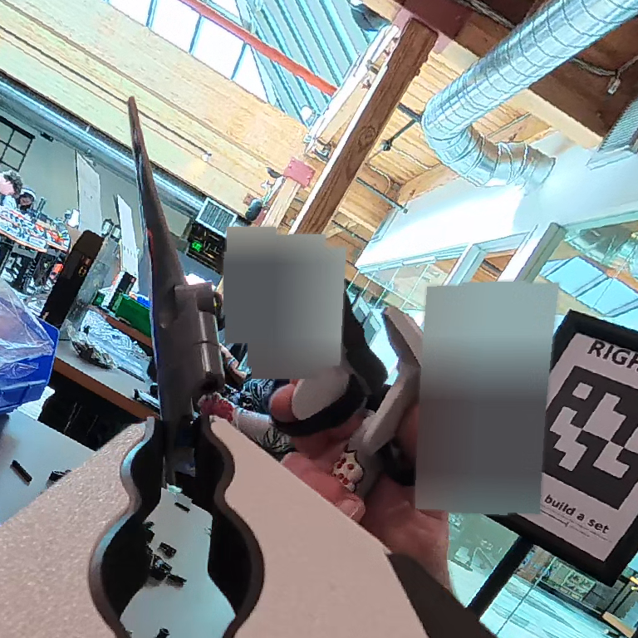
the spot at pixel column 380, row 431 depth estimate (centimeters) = 35
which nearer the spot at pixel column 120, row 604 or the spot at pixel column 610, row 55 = spot at pixel column 120, row 604
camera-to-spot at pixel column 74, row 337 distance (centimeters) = 197
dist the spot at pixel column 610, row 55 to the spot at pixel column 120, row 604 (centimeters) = 506
